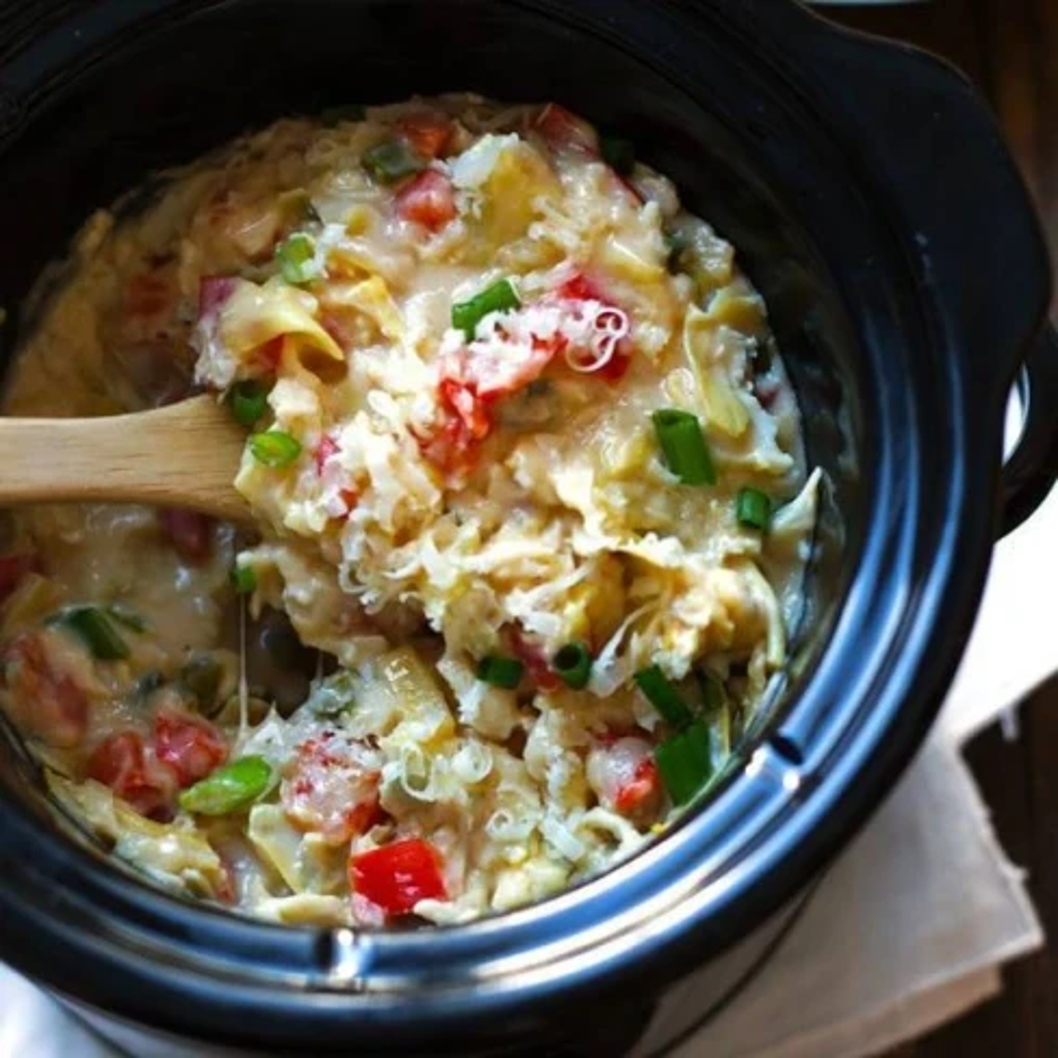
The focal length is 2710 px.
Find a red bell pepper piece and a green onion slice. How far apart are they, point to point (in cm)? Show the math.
Red bell pepper piece: pixel (397, 876), depth ≈ 51.6 cm
Green onion slice: pixel (228, 788), depth ≈ 53.1 cm
Gap across the image ≈ 3.7 cm
Depth gap = 53.1 - 51.6 = 1.5 cm
Straight-line distance = √(gap across the image² + depth gap²) = √(3.7² + 1.5²) = 4.0 cm
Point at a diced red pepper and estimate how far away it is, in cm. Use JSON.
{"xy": [332, 790], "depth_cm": 53.0}
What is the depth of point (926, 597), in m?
0.478
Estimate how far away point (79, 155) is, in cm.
55.1
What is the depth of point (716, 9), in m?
0.516
